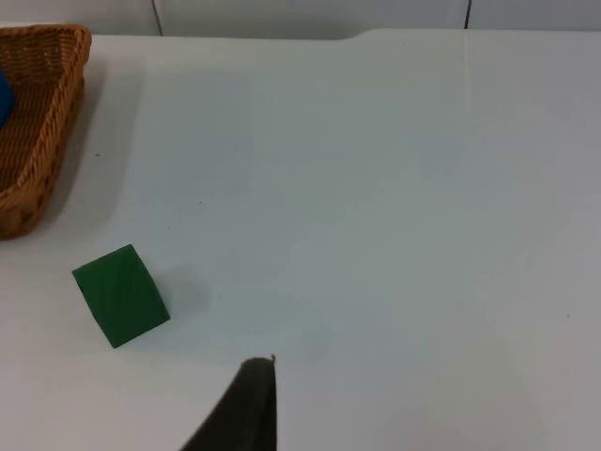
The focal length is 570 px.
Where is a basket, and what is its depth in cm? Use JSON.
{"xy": [42, 56], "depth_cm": 66.5}
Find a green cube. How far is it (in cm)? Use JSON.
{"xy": [117, 287], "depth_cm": 42.9}
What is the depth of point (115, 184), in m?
0.572
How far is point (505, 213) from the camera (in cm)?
51.8
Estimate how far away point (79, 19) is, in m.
0.777
